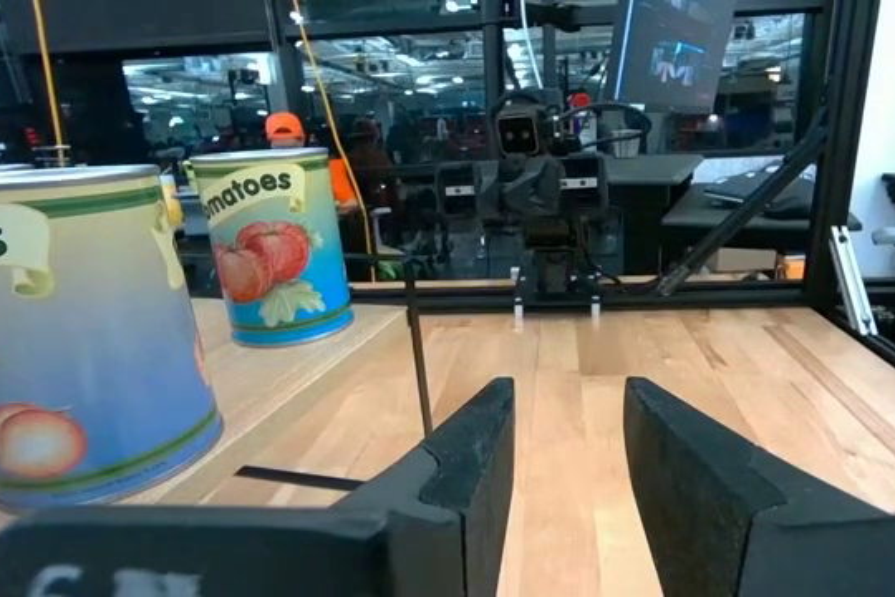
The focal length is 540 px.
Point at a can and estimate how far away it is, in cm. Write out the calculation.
Position in the image: (264, 188)
Endpoints: (258, 151), (290, 344)
Apparent span = sqrt((290 - 258)^2 + (344 - 151)^2) = 196 px
Physical span: about 9.8 cm
Distance = focal length * physical span / apparent span = 540 * 9.8 / 196 = 27.0 cm
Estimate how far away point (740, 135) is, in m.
3.339
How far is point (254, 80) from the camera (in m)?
3.130
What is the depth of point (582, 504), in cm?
37.6
